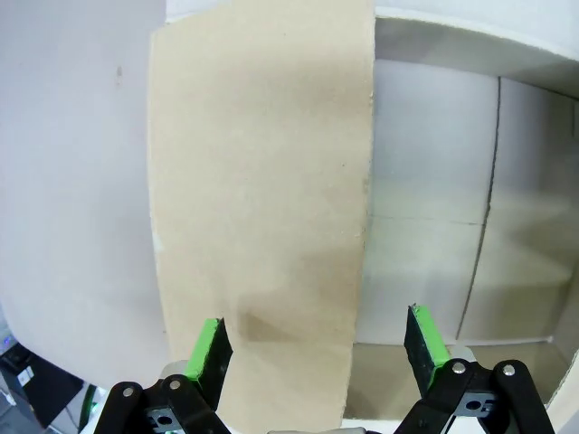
range to point (x=91, y=104) (centimetres): 27.3
point (x=412, y=51) depth estimate (centimetres): 19.3
3D dist point (x=468, y=403) to point (x=412, y=51) (centimetres): 20.8
more distant of point (x=122, y=400) / point (x=164, y=74): point (x=164, y=74)
point (x=468, y=403) z-depth (centimetres): 8.9
point (x=30, y=95) camera depth (centimetres): 28.3
